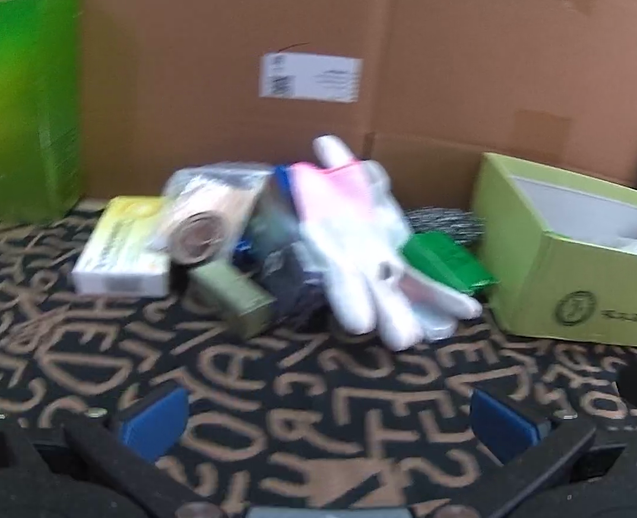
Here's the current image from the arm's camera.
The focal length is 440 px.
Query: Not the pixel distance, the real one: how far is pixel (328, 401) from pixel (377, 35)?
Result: 29.8cm
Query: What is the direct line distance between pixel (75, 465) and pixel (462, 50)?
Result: 40.6cm
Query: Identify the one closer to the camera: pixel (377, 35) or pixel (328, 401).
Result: pixel (328, 401)
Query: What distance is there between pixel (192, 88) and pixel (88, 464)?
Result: 35.8cm
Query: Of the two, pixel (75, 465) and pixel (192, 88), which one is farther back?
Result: pixel (192, 88)
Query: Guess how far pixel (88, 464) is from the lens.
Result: 7.5cm
